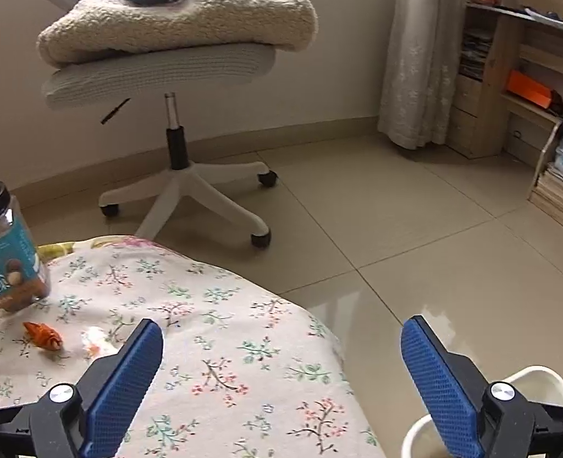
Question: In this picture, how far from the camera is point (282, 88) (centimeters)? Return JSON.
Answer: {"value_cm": 128.7}

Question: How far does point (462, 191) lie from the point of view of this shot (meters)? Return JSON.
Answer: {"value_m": 1.131}

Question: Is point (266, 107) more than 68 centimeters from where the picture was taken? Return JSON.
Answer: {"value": true}

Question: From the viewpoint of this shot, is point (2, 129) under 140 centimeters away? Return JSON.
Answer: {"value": true}

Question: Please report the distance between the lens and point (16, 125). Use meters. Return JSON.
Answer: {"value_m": 0.911}

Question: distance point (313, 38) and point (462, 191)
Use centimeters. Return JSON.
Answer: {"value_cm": 85.6}

